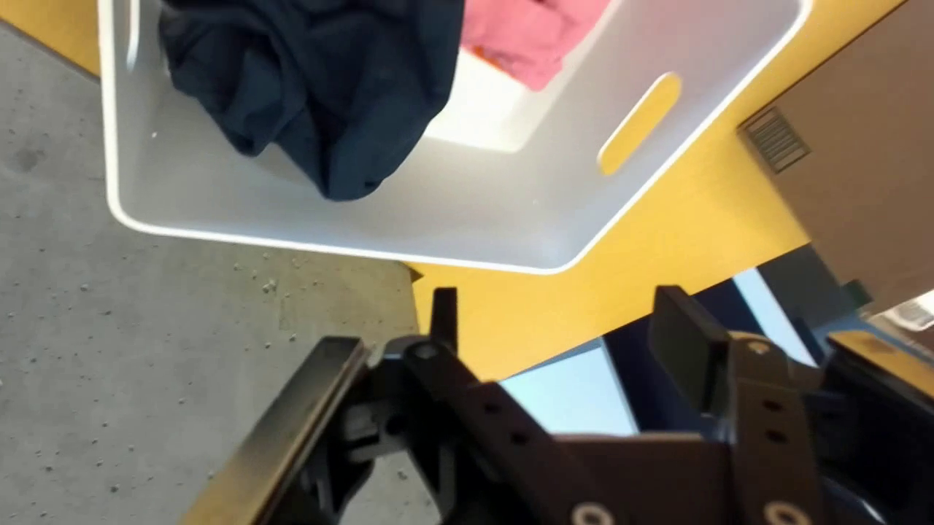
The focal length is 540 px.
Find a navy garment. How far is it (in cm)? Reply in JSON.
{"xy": [319, 75], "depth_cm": 37.1}
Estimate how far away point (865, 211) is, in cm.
50.2
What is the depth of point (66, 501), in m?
0.291
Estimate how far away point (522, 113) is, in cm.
52.2
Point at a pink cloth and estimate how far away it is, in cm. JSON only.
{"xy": [523, 31], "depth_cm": 38.7}
